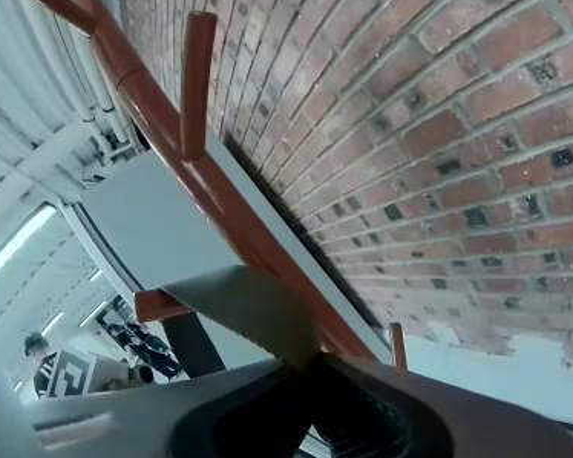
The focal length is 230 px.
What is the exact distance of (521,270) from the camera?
29.6 cm

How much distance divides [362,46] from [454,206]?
32.1 cm

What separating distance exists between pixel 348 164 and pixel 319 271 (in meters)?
0.46

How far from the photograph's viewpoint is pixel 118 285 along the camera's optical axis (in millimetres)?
593

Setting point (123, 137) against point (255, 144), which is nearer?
point (255, 144)

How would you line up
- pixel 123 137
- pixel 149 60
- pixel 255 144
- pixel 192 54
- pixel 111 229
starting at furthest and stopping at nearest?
pixel 123 137
pixel 149 60
pixel 255 144
pixel 111 229
pixel 192 54

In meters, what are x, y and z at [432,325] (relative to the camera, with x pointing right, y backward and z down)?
(0.485, -0.634, 0.324)

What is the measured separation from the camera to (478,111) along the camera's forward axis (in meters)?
0.24

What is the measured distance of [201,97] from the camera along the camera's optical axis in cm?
14.2

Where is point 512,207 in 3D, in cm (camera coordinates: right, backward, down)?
(35.7, -26.4, -4.2)

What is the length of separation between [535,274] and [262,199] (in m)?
0.79

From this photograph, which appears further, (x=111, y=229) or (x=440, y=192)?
(x=111, y=229)

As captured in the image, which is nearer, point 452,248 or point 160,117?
point 160,117

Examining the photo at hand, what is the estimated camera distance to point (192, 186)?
0.536ft

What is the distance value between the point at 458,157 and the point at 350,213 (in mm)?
345

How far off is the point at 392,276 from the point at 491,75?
0.57m

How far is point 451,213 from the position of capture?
0.37 m

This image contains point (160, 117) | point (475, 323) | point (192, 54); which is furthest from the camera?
point (475, 323)

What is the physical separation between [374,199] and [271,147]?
36.7 cm

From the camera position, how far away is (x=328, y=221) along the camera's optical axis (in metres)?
0.73

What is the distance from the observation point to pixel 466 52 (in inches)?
8.00

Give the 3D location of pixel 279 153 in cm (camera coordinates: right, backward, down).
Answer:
(-2.4, -69.4, -22.9)

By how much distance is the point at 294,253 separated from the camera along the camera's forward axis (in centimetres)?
82.2
